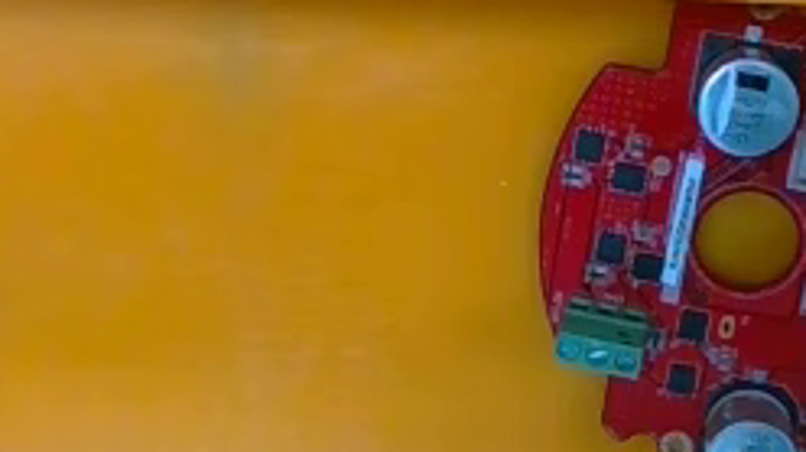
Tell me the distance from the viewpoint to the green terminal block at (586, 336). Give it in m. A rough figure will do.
Roughly 0.23 m.
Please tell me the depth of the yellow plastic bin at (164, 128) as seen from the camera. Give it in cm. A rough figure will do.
Roughly 23 cm.
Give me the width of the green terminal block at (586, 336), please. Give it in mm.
Roughly 15 mm.
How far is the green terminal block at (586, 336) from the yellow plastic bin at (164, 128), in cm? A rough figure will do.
Roughly 8 cm.
